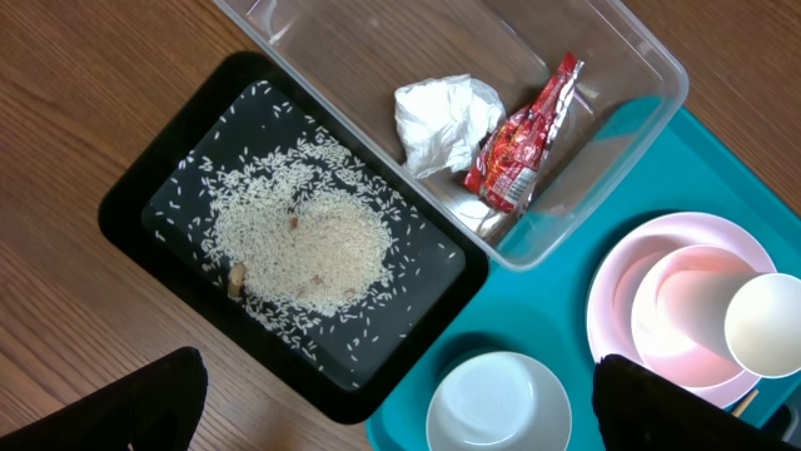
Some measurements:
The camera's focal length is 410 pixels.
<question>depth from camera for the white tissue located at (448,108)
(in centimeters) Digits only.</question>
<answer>31.0</answer>
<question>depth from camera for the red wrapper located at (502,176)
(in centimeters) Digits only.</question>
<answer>32.8</answer>
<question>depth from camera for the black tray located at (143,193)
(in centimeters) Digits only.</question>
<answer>34.0</answer>
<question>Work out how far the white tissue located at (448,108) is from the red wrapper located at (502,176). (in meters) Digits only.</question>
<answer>0.069</answer>
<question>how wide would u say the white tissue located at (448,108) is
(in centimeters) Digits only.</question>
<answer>8.6</answer>
